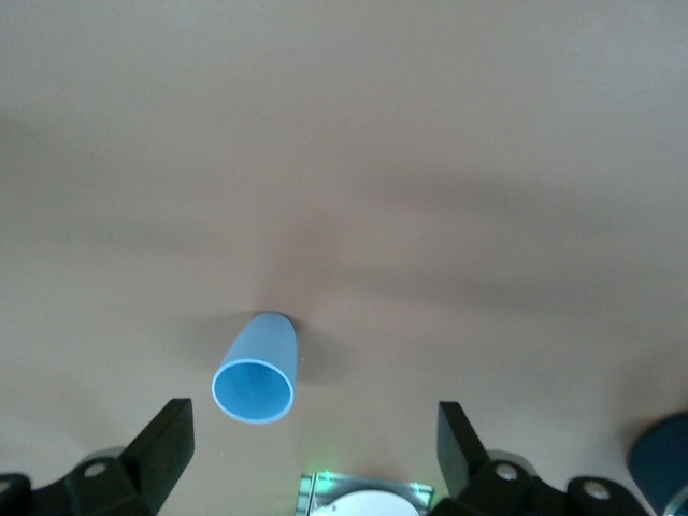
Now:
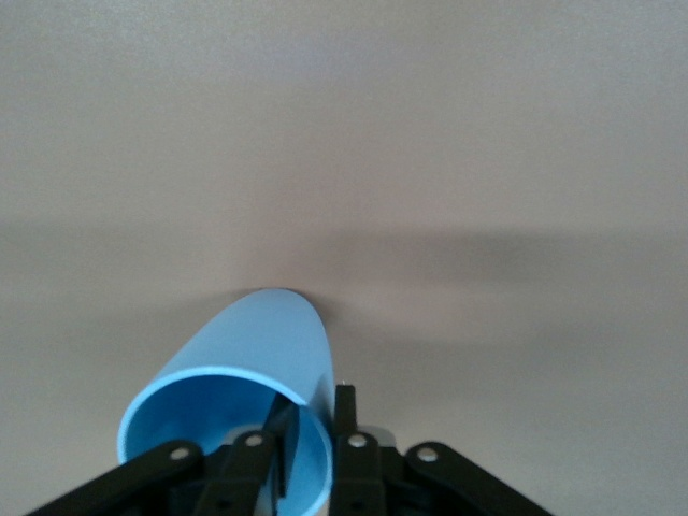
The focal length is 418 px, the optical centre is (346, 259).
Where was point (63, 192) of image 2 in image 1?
[175, 258]
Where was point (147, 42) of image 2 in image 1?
[224, 200]
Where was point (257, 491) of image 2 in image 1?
on the gripper
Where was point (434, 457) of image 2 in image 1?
on the gripper
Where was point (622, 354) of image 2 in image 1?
[446, 361]
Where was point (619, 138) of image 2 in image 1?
[445, 264]
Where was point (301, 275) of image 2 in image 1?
[287, 307]
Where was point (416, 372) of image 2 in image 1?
[341, 358]
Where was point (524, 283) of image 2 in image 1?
[397, 323]
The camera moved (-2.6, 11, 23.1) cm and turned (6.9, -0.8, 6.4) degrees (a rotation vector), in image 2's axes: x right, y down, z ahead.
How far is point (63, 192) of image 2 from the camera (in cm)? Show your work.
Same point in image 1: (175, 258)
Lens distortion: small
Corrected for the turn = (175, 258) rotated by (-6.9, 0.8, -6.4) degrees = (184, 327)
Shift in y = 327 - 192 = 135 px
Pixels from centre = 327 - 259 = 68 px
Depth = (focal length * move down - pixels from centre * move ahead) / shift = (418 * 11 - 68 * 23.1) / 135 = (4598 - 1570.8) / 135 = 3027.2 / 135 = 22.4 cm
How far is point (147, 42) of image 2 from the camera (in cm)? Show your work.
Same point in image 1: (224, 200)
Lens distortion: small
Corrected for the turn = (224, 200) rotated by (-6.9, 0.8, -6.4) degrees = (228, 264)
Shift in y = 264 - 42 = 222 px
Pixels from centre = 264 - 259 = 5 px
Depth = (focal length * move down - pixels from centre * move ahead) / shift = (418 * 11 - 5 * 23.1) / 222 = (4598 - 115.5) / 222 = 4482.5 / 222 = 20.2 cm
